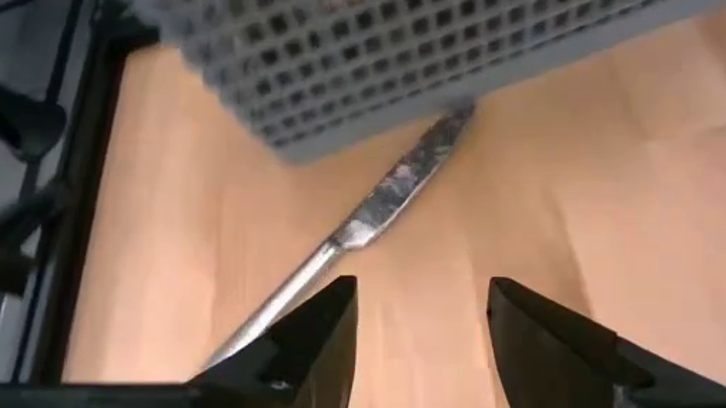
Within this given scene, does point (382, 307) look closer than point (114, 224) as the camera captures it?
Yes

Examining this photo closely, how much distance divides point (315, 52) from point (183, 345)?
0.559 ft

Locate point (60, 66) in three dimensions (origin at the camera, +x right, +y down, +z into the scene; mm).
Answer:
(-1305, -593, 2004)

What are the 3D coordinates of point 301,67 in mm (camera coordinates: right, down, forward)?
(-29, -64, 221)

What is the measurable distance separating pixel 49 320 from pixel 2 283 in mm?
57

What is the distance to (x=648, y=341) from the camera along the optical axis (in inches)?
7.36

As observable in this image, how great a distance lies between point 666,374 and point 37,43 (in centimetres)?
269.8

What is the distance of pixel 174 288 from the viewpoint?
269mm

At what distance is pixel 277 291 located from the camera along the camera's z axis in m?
0.246

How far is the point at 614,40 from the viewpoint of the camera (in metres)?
0.250

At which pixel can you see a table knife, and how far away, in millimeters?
(363, 228), 248 millimeters

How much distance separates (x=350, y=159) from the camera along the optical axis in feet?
0.895

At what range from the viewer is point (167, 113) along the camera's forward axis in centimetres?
33.9

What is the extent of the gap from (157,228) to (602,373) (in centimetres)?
28.4

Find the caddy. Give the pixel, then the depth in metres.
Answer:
[448, 29], 0.217 metres

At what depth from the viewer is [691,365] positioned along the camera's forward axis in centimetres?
17.9

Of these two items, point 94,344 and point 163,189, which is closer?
point 94,344

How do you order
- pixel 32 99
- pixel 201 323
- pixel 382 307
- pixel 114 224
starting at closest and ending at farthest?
pixel 382 307, pixel 201 323, pixel 114 224, pixel 32 99

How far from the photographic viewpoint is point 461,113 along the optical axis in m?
0.260
